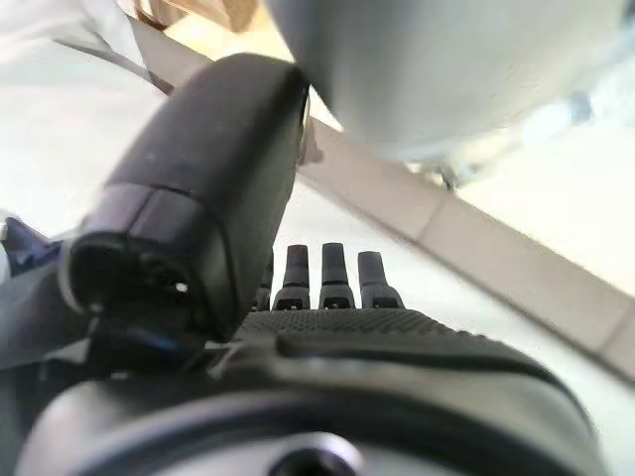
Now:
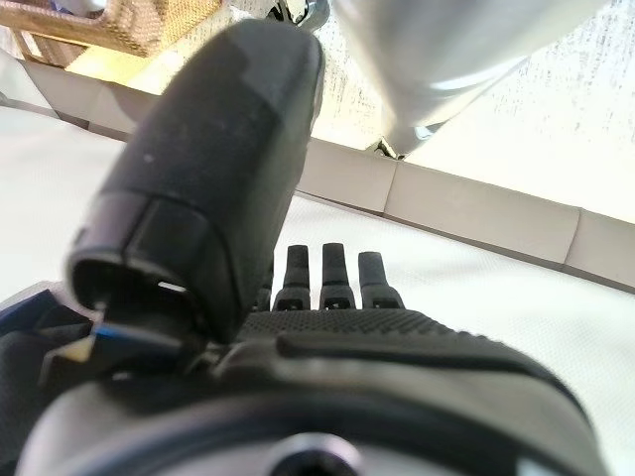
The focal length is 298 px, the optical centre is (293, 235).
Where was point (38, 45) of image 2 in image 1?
[147, 3]
